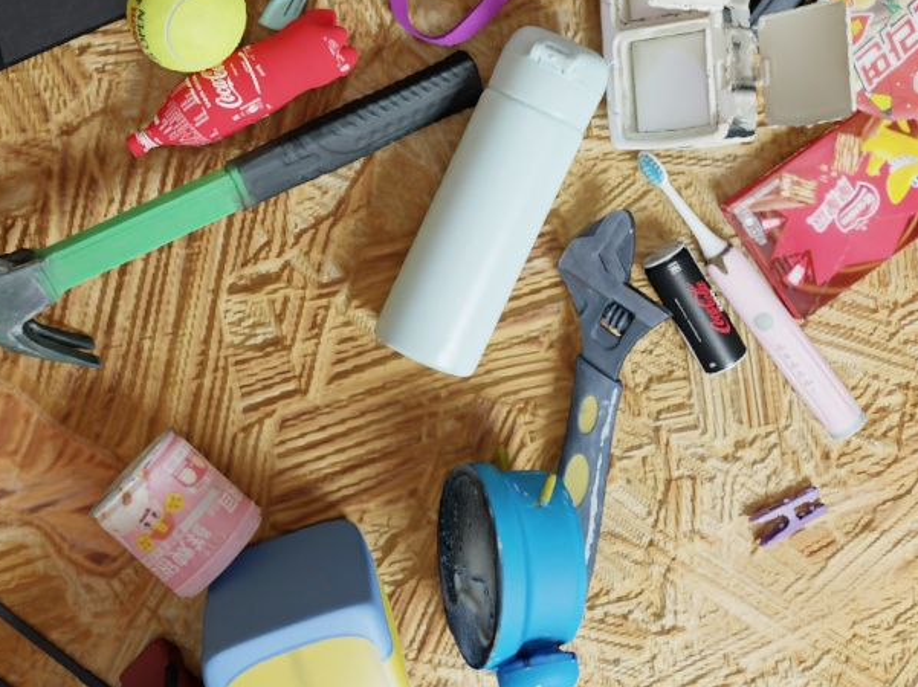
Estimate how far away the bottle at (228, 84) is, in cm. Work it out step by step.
Edge pixels: (128, 147), (346, 33)
Real size parallel to the image plane ≈ 14.4 cm
Apparent size = sqrt((346 - 128)^2 + (147 - 33)^2) = 246 px
Focal length ≈ 1400 px
Depth = focal length * real size / apparent size = 1400 * 14.4 / 246 = 82.0 cm
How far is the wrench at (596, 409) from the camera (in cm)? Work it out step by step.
Edge pixels: (596, 222), (590, 577)
Real size parallel to the image plane ≈ 21.7 cm
Apparent size = sqrt((596 - 590)^2 + (577 - 222)^2) = 355 px
Depth = focal length * real size / apparent size = 1400 * 21.7 / 355 = 85.6 cm
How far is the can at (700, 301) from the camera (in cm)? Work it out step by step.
Edge pixels: (658, 248), (729, 367)
Real size parallel to the image plane ≈ 8.6 cm
Apparent size = sqrt((729 - 658)^2 + (367 - 248)^2) = 139 px
Depth = focal length * real size / apparent size = 1400 * 8.6 / 139 = 86.6 cm
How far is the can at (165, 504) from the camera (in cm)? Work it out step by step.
Edge pixels: (126, 468), (231, 562)
Real size parallel to the image plane ≈ 8.2 cm
Apparent size = sqrt((231 - 126)^2 + (562 - 468)^2) = 141 px
Depth = focal length * real size / apparent size = 1400 * 8.2 / 141 = 81.4 cm
